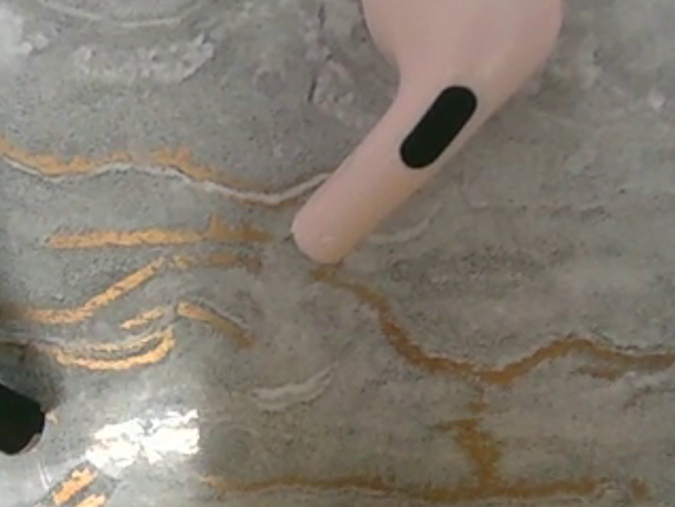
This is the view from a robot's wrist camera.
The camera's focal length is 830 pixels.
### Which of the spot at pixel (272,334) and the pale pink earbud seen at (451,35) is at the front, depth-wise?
pale pink earbud seen at (451,35)

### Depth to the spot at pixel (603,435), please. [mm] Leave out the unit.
86

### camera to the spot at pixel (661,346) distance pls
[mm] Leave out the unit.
81

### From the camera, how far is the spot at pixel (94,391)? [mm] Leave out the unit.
91

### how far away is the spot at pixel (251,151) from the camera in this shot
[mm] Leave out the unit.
79

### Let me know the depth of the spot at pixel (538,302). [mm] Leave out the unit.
81

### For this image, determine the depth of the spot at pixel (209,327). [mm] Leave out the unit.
87

